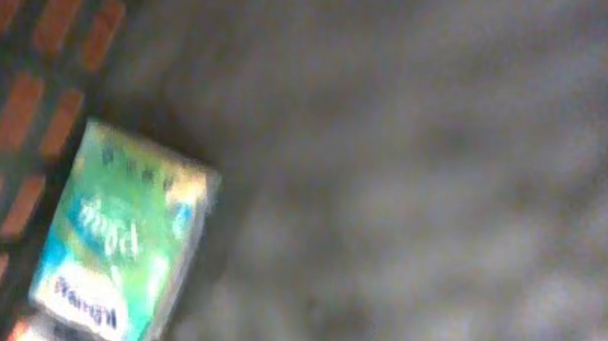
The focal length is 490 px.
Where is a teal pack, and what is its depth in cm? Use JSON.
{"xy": [138, 192], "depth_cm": 17.3}
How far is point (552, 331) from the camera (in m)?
0.173
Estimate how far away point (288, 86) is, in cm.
18.9
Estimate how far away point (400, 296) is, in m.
0.185
